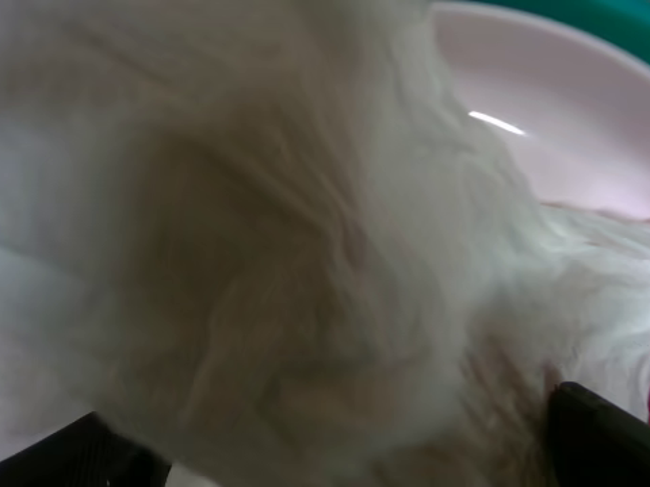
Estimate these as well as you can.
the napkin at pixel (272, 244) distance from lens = 3.8 in
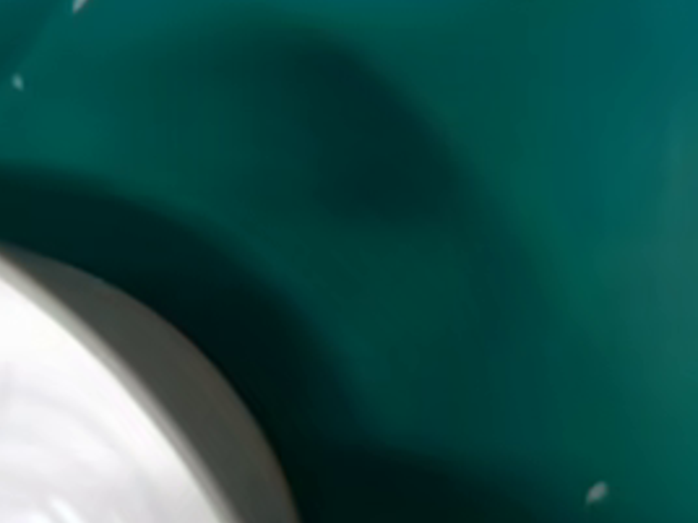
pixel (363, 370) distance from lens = 4.7 in
